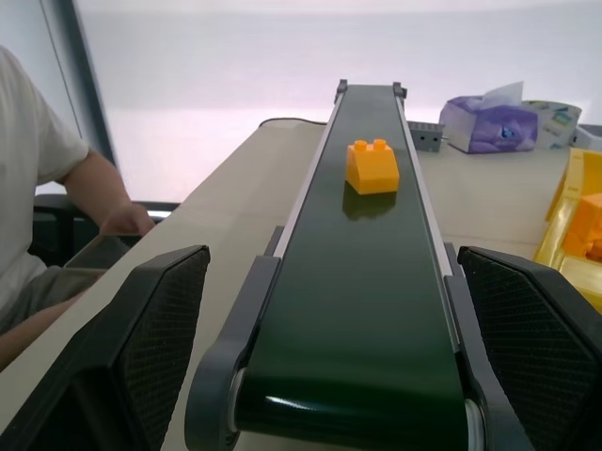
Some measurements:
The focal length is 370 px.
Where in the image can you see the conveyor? (x=362, y=281)
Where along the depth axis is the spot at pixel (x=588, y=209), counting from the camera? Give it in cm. 27.9
